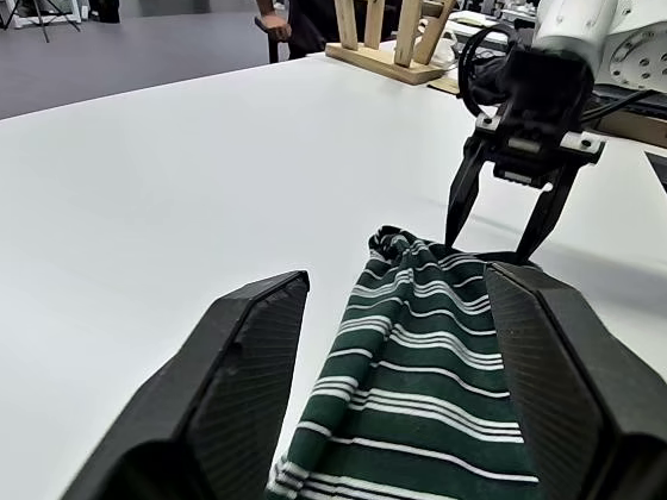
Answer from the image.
Query: Can you tell how far the spot at pixel (396,270) is from the camera?
Result: 0.263 meters
Query: What distance is the spot at pixel (368,105) from the camera at?
Result: 0.575 meters
Query: Under 0.1 meters from the camera, the spot at pixel (661,49)?
Result: no
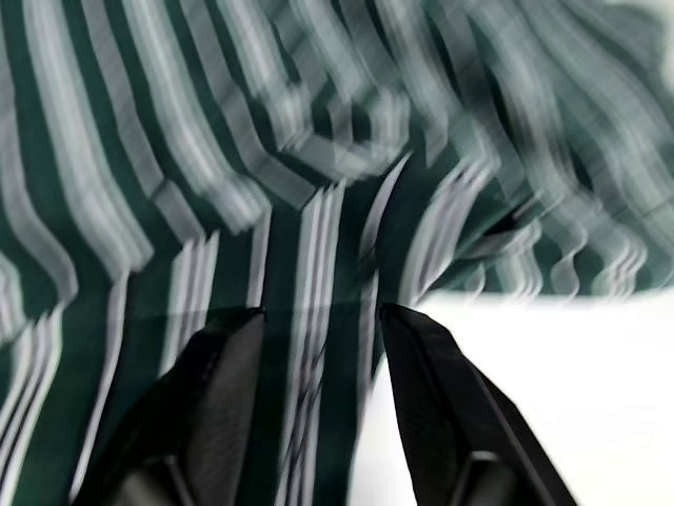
Query: Can you tell how far the spot at pixel (383,281) is from the camera?
Result: 0.121 meters
Query: What distance is the spot at pixel (66,185) from the camera at?
Result: 0.122 meters
Query: Under 0.073 meters from the camera, the spot at pixel (77,365)?
Result: no
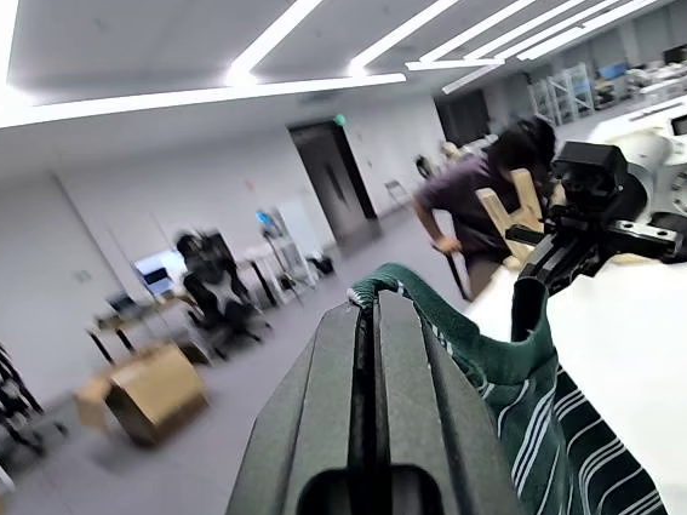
Query: Can you tell how far the spot at pixel (597,160) is from the camera?
Result: 0.254 meters
Query: What distance is the spot at pixel (564,230) from the camera at?
Result: 0.283 meters
Query: Under 0.1 meters from the camera, the spot at pixel (616,468)?
Result: no
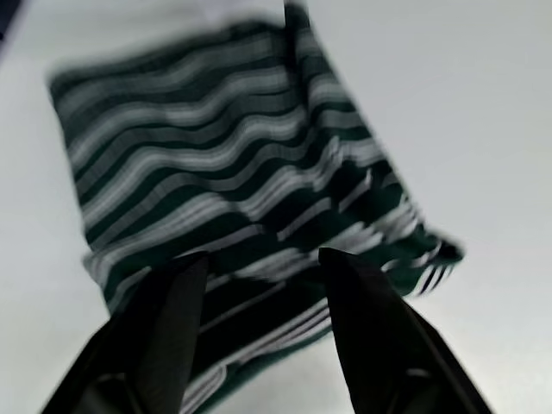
Query: Can you tell how far the spot at pixel (304,322) is from the camera?
Result: 0.119 meters
Query: What distance is the spot at pixel (228,139) from the camera at?
Result: 0.145 meters
Query: Under 0.06 meters from the camera, the spot at pixel (172,196)?
Result: no
